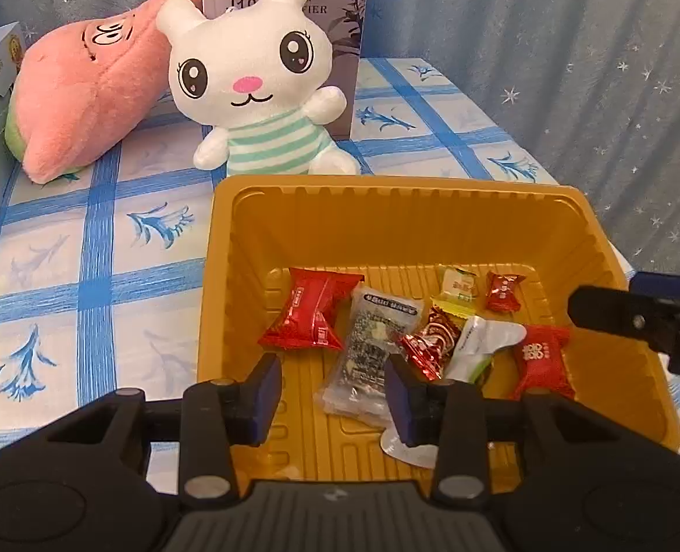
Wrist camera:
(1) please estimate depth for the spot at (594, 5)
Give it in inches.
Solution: About 18 in from the camera.
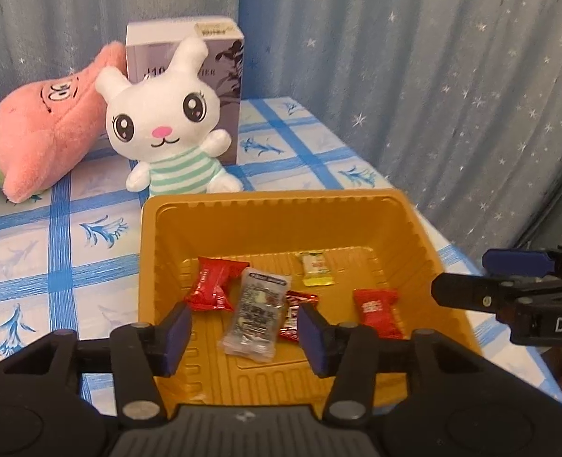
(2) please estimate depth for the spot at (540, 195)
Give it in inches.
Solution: About 38 in from the camera.
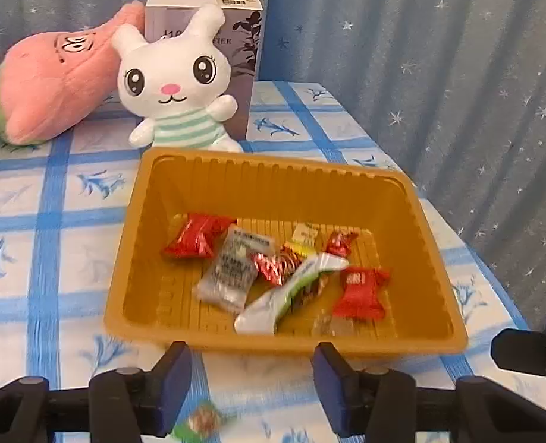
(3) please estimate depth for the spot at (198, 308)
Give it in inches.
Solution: About 15 in from the camera.
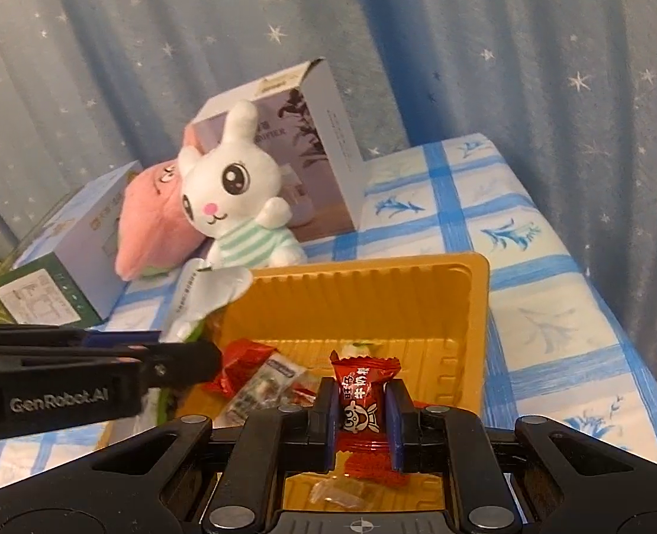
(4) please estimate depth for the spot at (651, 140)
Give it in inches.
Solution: About 18 in from the camera.
